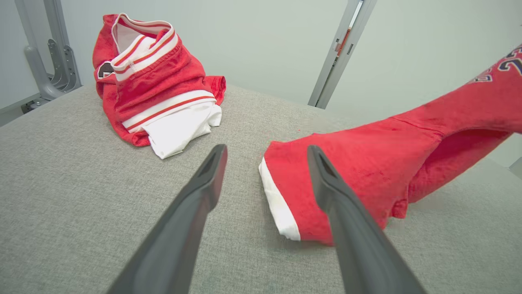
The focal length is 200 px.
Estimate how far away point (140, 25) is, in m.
0.245
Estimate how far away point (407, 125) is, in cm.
20.3
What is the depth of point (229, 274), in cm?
16.3
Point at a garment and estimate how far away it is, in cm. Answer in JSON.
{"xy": [155, 88], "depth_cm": 23.7}
